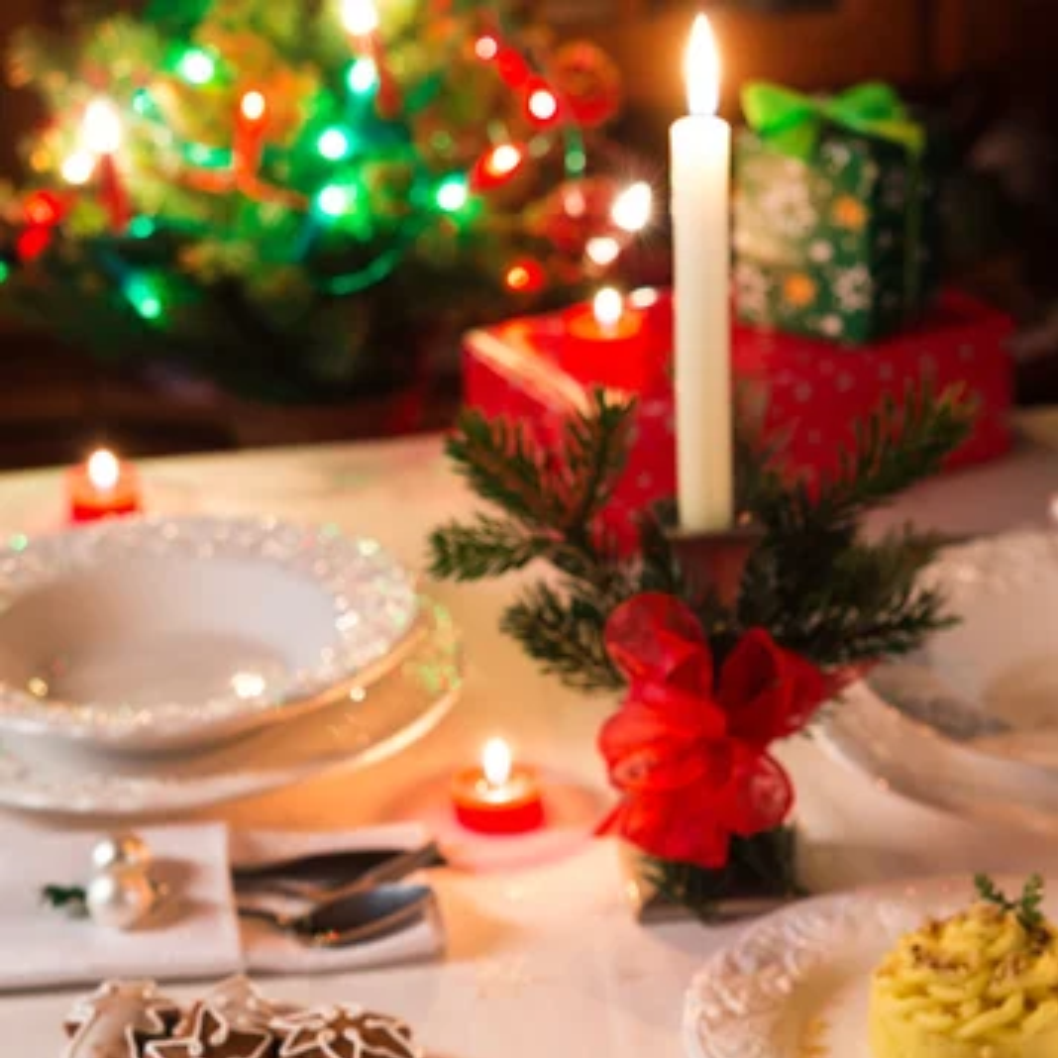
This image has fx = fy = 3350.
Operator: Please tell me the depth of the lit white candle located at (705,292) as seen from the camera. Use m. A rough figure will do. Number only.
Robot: 1.41
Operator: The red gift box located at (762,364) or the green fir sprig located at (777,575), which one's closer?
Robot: green fir sprig
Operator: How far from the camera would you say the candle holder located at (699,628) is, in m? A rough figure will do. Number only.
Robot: 1.41
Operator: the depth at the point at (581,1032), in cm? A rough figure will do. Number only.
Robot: 141
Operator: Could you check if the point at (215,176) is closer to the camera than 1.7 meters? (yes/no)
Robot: No.
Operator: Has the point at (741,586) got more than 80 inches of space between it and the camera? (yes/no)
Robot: No.
